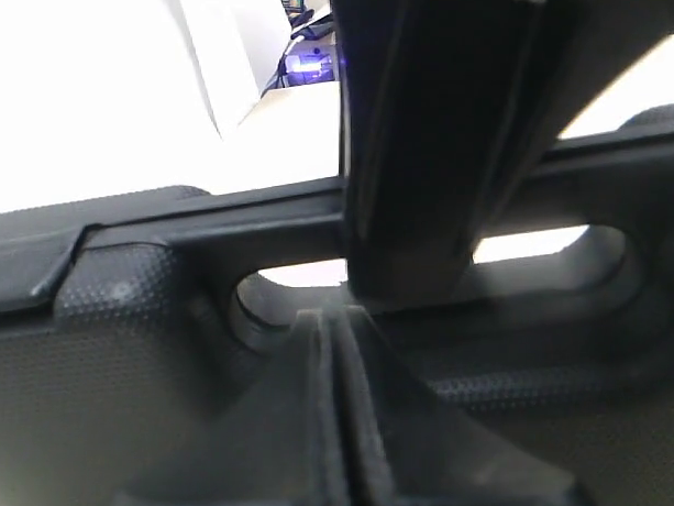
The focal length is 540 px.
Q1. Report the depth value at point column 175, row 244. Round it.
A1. Close to 13 cm.

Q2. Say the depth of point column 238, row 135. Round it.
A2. Point column 238, row 135 sits about 64 cm away.

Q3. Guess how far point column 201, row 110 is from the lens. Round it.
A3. 73 cm, roughly.

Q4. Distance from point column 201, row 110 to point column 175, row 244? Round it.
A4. About 65 cm, straight-line.

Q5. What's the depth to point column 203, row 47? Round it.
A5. 72 cm, roughly.

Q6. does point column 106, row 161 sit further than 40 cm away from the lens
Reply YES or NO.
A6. YES

